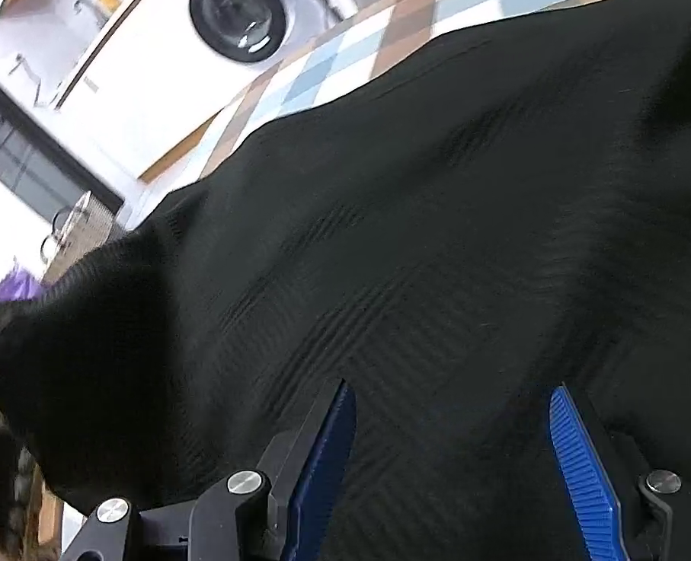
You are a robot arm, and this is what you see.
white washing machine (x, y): (237, 7)
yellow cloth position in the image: not found
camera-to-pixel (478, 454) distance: 125 mm
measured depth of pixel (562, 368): 126 mm
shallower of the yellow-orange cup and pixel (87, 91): no yellow-orange cup in view
